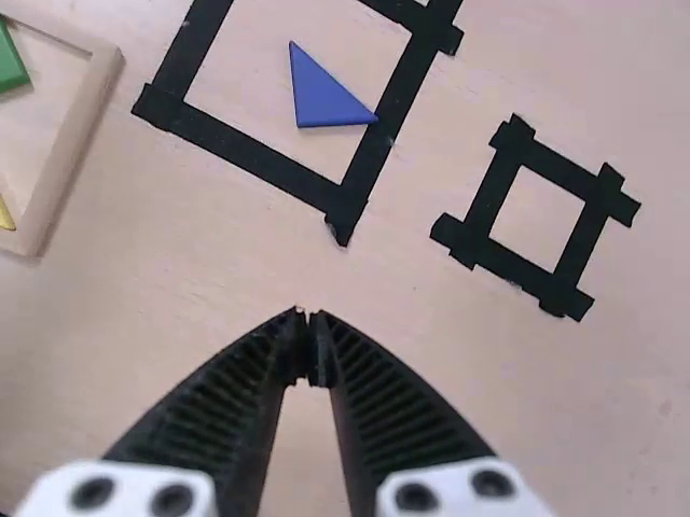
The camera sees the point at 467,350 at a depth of 30.1 cm.
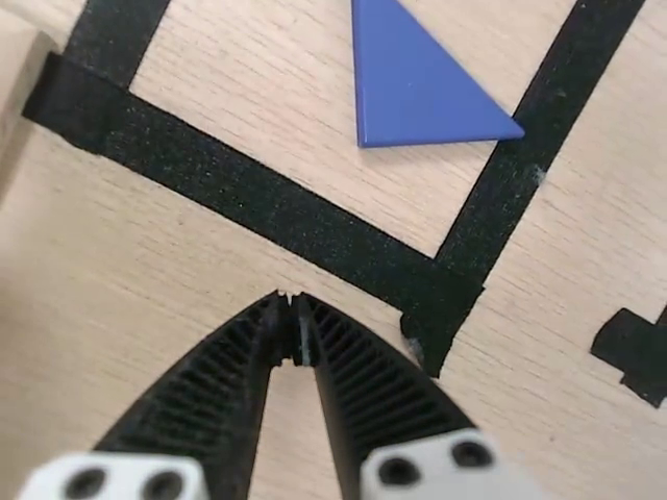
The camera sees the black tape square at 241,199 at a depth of 13.7 cm.
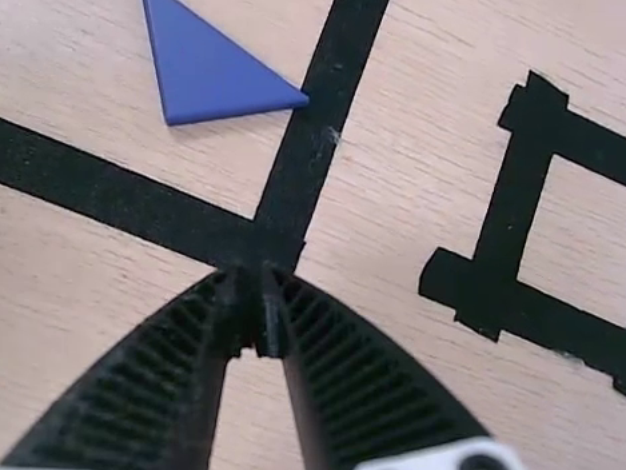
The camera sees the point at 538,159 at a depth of 22.7 cm.
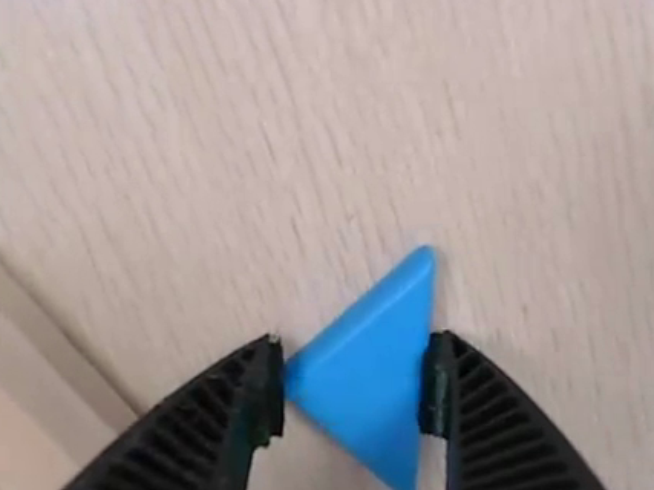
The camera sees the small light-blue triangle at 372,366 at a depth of 12.0 cm.
